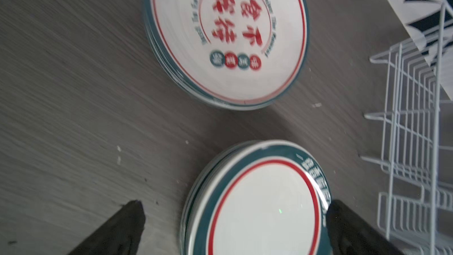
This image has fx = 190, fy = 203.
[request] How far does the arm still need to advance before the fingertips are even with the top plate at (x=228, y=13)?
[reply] 17.7 cm.
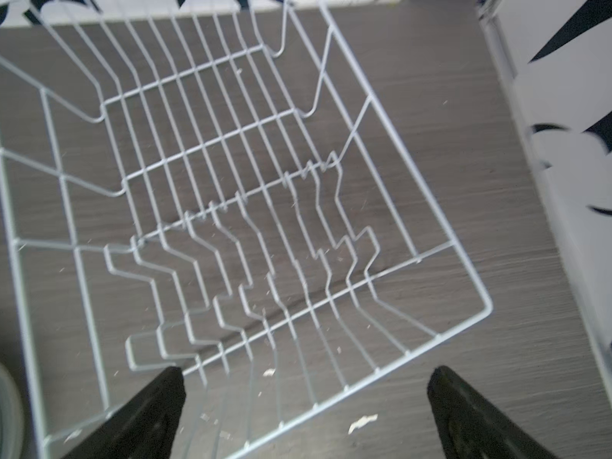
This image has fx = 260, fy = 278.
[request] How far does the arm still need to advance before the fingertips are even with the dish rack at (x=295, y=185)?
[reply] 26.2 cm.
